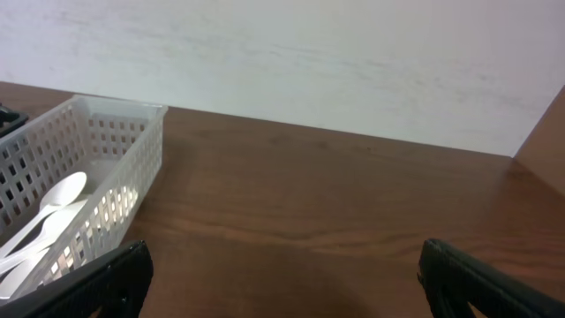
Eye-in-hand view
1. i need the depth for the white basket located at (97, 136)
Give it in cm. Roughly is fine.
38cm, roughly.
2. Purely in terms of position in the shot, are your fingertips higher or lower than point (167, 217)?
In the shot, the fingertips appear lower than point (167, 217).
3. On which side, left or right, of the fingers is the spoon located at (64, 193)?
Should be left.
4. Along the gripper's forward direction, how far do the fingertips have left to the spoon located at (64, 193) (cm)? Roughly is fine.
I'd say 20cm.
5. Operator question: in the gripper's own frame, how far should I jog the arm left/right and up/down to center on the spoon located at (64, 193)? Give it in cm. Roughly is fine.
It's 25cm to the left and 10cm down.
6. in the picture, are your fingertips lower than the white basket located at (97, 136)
Yes.
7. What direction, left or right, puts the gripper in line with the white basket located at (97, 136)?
Left, judging by the image.
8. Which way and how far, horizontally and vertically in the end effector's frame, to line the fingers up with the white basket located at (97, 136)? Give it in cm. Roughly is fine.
You'd move 25cm to the left and 6cm down.
